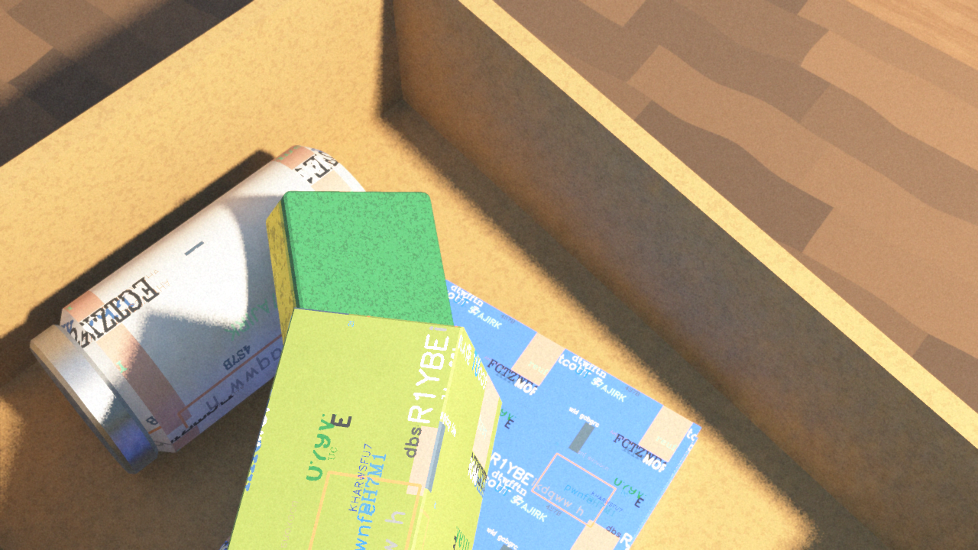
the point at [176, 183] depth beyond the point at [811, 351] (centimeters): 8
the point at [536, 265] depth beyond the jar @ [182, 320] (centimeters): 10
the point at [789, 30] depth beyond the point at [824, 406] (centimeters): 17
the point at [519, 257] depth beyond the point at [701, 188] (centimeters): 12
